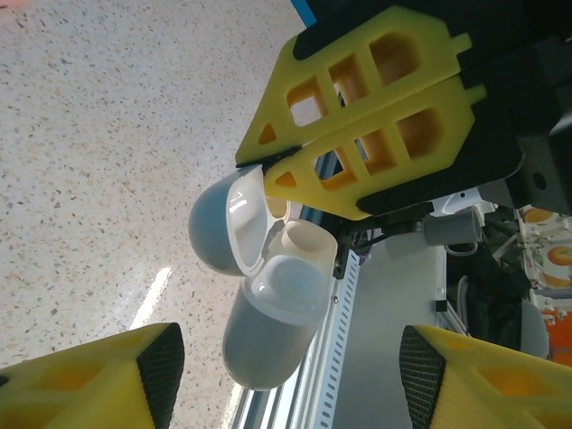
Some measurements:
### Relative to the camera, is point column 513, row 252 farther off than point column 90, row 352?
yes

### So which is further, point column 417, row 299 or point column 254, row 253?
point column 417, row 299

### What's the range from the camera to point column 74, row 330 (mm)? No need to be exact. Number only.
235

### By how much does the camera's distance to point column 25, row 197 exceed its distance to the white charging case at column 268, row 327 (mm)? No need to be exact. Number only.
151

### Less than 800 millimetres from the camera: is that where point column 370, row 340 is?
yes

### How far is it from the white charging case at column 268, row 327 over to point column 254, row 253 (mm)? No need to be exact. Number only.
17

